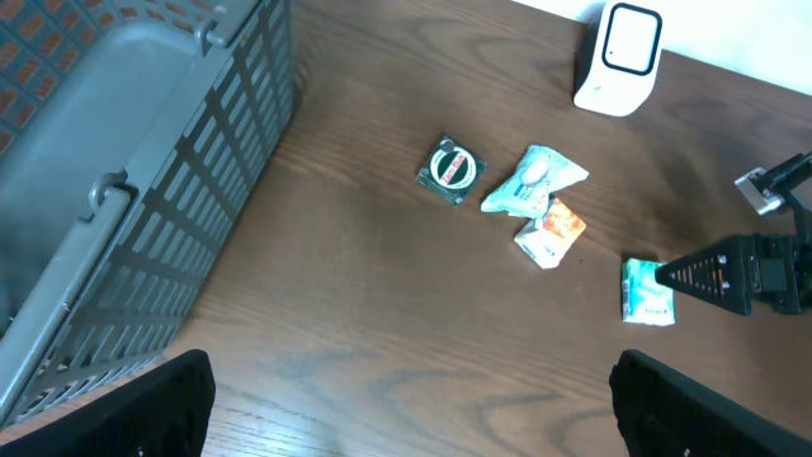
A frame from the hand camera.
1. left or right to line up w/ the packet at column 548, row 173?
right
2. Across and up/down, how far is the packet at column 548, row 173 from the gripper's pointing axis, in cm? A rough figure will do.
17 centimetres right; 9 centimetres down
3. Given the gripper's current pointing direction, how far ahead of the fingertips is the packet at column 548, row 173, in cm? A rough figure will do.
40 centimetres
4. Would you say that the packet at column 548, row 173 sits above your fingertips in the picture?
yes
